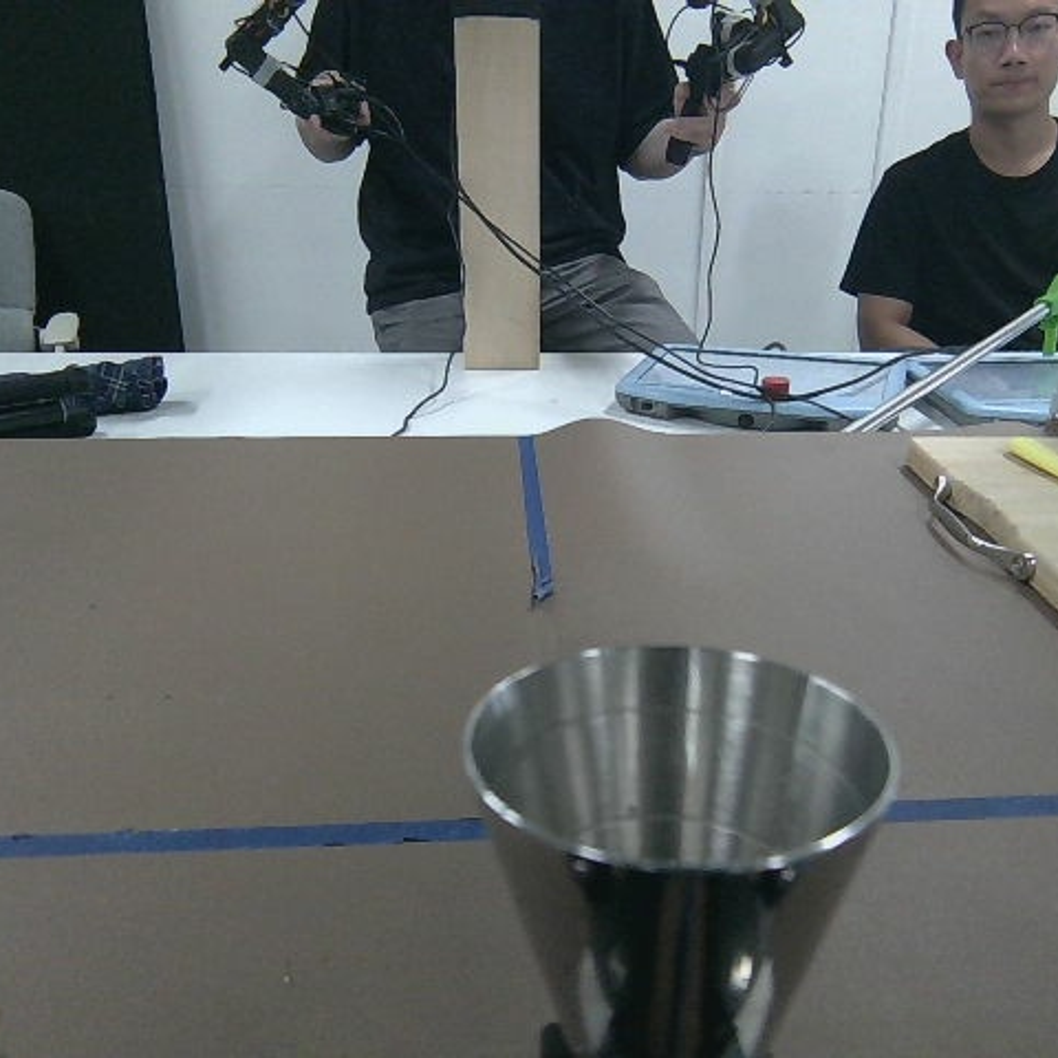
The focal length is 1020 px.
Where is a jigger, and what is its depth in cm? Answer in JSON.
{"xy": [684, 799], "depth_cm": 20.8}
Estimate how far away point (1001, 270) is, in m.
1.729
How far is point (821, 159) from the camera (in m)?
2.471
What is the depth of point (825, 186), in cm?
249.5
